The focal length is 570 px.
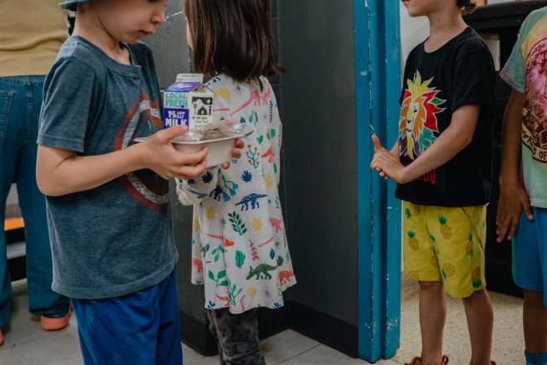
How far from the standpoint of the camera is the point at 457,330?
2.11 meters

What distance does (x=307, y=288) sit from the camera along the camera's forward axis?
2084 millimetres

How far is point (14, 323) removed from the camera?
2.31 meters

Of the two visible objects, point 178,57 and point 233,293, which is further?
point 178,57

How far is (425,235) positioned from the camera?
161cm

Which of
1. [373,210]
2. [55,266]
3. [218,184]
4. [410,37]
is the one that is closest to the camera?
[55,266]

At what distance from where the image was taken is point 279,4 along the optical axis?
78.3 inches

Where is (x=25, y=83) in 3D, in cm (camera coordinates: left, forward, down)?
(89, 200, -35)

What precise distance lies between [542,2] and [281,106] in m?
1.01

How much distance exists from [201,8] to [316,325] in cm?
122

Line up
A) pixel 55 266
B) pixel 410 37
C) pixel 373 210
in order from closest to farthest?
pixel 55 266, pixel 373 210, pixel 410 37

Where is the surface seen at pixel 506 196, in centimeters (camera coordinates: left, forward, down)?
(-59, 146, 4)

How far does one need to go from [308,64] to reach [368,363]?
3.34 feet

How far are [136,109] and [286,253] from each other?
2.03 feet

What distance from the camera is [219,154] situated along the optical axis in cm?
104

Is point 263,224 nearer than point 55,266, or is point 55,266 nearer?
point 55,266

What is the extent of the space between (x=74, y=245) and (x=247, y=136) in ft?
1.71

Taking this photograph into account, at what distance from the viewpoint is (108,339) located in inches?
42.2

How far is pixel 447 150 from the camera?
145 centimetres

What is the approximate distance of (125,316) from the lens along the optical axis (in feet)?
3.53

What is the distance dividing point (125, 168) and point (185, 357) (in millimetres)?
1192

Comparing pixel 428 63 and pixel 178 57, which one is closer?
pixel 428 63

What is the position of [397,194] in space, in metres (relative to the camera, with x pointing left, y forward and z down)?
(-0.35, 1.63, 0.03)
